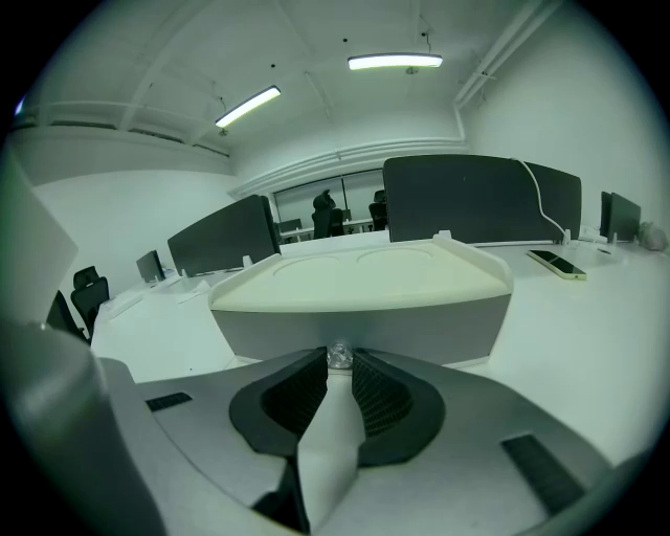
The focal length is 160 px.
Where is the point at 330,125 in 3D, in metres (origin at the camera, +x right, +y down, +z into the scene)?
(-0.155, -2.917, 2.494)

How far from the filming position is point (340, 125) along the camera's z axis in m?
2.465

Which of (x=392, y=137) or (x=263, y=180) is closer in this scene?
(x=392, y=137)

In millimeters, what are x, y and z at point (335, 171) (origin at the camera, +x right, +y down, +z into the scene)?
(-53, -2073, 2964)

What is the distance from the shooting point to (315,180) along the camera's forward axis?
128.43 inches

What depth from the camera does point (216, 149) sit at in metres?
2.569

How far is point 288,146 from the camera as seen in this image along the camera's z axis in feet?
9.136

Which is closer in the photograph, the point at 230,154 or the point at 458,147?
the point at 458,147

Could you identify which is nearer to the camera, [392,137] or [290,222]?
[392,137]

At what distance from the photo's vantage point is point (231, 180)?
10.165 ft

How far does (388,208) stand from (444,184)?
0.512 ft

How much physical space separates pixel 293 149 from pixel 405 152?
2264 millimetres

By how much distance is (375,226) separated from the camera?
2594 mm

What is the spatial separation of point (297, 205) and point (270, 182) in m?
0.822

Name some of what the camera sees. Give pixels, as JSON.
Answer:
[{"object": "box", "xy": [361, 277]}, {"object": "small clear knob", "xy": [338, 357]}]

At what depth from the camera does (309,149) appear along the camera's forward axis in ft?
9.059

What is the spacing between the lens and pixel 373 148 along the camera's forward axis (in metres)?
2.289

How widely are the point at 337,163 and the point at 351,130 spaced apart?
2.468 ft
